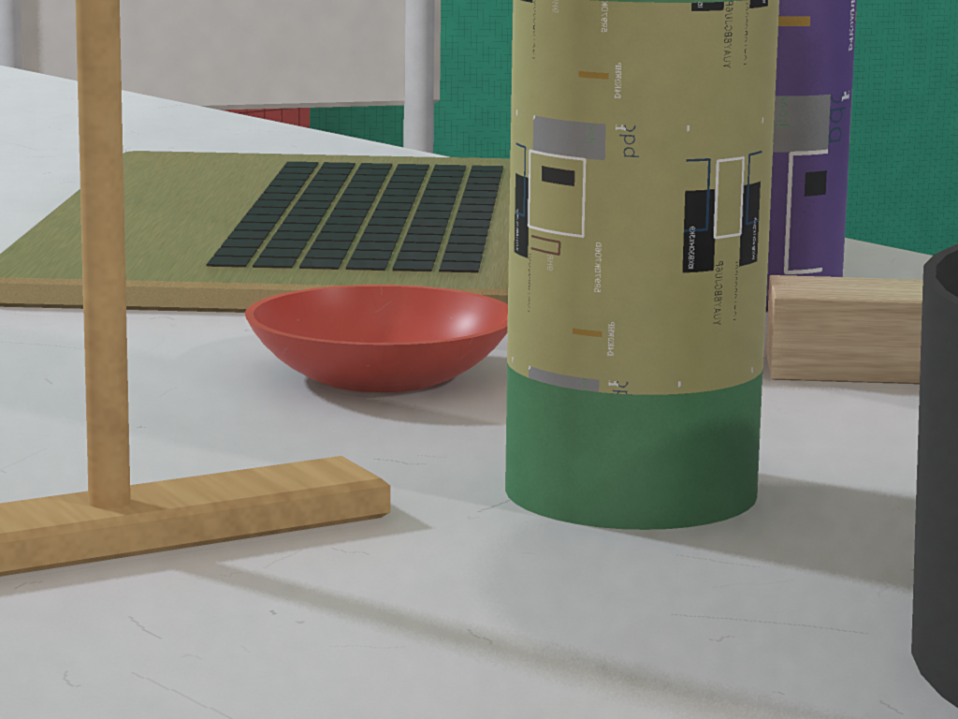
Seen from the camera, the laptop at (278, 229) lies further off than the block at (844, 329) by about 20.1 centimetres.
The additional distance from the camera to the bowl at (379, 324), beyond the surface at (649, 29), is 23.5 centimetres.
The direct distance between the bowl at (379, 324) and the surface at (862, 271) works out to 26.1 centimetres.
